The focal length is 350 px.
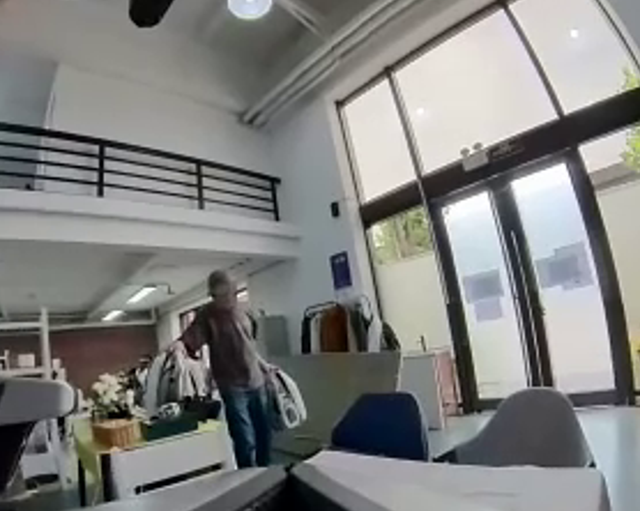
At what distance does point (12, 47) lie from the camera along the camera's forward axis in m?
3.225

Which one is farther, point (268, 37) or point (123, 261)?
point (268, 37)

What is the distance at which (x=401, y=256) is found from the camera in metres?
4.337

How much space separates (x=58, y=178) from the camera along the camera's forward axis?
3.177 metres

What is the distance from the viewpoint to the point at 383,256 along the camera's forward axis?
4516 mm

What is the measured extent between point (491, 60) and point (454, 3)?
810 mm

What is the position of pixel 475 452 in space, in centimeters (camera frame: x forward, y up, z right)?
(106.0, -67.5, 55.9)

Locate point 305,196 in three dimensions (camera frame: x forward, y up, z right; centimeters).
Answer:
(512.1, 86.9, -21.5)

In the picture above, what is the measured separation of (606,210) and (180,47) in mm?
5952

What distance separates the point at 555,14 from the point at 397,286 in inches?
144.31

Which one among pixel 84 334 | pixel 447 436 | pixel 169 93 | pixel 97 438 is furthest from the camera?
pixel 84 334

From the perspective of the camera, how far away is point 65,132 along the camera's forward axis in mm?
3320

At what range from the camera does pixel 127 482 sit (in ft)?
2.414

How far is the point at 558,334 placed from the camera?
3037 millimetres

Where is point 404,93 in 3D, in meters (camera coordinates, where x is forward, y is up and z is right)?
(4.486, 2.177, 1.132)

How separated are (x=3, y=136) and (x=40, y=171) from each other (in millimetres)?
675

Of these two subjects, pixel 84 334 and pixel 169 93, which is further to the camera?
pixel 84 334

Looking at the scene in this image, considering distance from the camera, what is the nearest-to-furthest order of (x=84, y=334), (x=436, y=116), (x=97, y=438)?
(x=97, y=438) → (x=436, y=116) → (x=84, y=334)

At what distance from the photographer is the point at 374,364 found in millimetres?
2935

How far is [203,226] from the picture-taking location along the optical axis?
160.03 inches

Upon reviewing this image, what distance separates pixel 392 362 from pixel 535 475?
2334 millimetres

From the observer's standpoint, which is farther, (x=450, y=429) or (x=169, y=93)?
(x=169, y=93)

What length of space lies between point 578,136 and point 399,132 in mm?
2176
